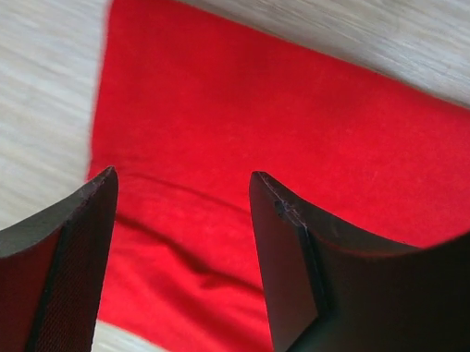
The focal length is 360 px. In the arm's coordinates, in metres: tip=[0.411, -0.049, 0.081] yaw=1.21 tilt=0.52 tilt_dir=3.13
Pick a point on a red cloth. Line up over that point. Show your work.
Red cloth: at (210, 100)
Spot straight below the gripper: (205, 130)
Gap right in the image ≈ 0.002 m
Gap up in the image ≈ 0.018 m
Image right, in the arm's axes = (cos(yaw), sin(yaw)) = (cos(1.21), sin(1.21)) = (0.353, 0.936)
Image up, in the arm's axes = (-sin(yaw), cos(yaw)) = (-0.936, 0.353)
Move = gap right · image right + gap up · image up = 0.002 · (0.353, 0.936) + 0.018 · (-0.936, 0.353) = (-0.016, 0.008) m
Goal = tip + move = (0.411, -0.049) + (-0.016, 0.008) = (0.395, -0.041) m
Length of the move = √((-0.016)² + 0.008²) = 0.018 m
Lined up before moving (within 0.02 m)? 0.018 < 0.02, so yes
